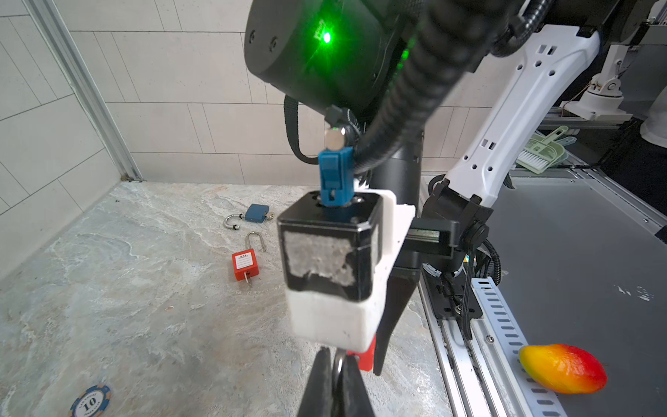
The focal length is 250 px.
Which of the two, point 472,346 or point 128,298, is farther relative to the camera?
point 128,298

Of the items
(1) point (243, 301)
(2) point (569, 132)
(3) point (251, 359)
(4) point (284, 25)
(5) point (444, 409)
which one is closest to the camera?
(4) point (284, 25)

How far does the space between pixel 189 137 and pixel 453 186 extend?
64.4 centimetres

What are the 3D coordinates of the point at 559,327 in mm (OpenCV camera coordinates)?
(336, 166, 370)

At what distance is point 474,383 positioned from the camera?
315 mm

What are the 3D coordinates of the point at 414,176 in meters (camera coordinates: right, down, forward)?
(0.053, -0.019, 0.166)

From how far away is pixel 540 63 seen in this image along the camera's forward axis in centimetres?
29.8

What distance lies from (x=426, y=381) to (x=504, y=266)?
0.26 m

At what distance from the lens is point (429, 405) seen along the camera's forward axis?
0.30m

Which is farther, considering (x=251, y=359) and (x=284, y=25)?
(x=251, y=359)

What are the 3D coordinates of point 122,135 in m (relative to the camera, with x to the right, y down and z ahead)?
(-0.553, -0.180, 0.655)

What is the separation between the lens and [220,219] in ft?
1.80

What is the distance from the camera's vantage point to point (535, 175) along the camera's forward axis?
70.0cm

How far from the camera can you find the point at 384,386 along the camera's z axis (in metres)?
0.31

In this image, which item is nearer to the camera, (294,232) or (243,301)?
(294,232)

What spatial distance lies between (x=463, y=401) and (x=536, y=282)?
25.1 cm

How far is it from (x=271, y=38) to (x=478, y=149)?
0.32m

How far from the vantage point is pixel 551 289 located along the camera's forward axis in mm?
419

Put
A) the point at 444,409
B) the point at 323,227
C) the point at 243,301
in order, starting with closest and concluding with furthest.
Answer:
the point at 323,227, the point at 444,409, the point at 243,301

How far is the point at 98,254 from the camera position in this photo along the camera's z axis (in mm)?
467

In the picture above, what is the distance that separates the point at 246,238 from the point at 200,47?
1.313 ft

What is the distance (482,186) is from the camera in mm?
333

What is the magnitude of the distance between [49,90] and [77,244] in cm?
31.0
